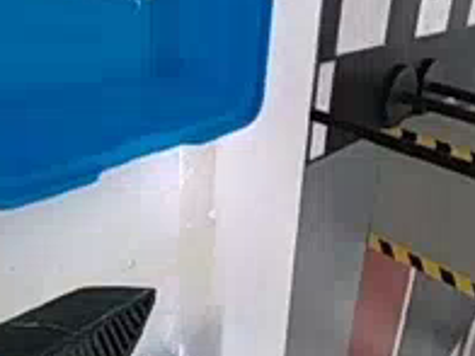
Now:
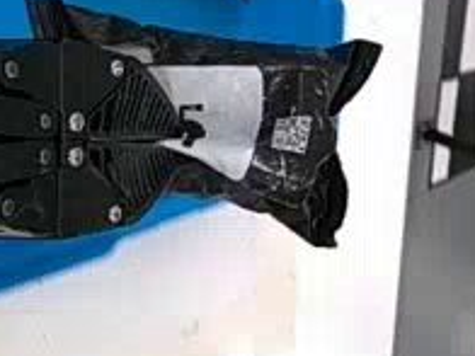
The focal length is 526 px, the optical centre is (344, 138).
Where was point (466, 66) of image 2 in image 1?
[342, 50]
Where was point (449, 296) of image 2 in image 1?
[325, 266]
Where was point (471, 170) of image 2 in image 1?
[347, 146]
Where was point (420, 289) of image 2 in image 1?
[298, 260]
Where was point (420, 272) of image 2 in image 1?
[298, 244]
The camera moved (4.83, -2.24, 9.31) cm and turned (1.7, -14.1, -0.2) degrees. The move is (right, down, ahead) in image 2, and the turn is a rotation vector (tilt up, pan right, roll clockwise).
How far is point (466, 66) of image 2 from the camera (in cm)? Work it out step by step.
Same point in image 1: (342, 50)
Lens distortion: small
With the camera's turn undone = (342, 50) rotated by (-1.7, 14.1, 0.2) degrees = (474, 64)
Shift in x = 474 - 466 = 8 px, too small to triangulate
Depth: about 200.3 cm
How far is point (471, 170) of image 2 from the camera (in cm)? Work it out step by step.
Same point in image 1: (347, 146)
Lens distortion: small
With the camera's turn undone = (347, 146) rotated by (-1.7, 14.1, 0.2) degrees = (479, 162)
Shift in x = 479 - 471 = 8 px, too small to triangulate
Depth: about 227.7 cm
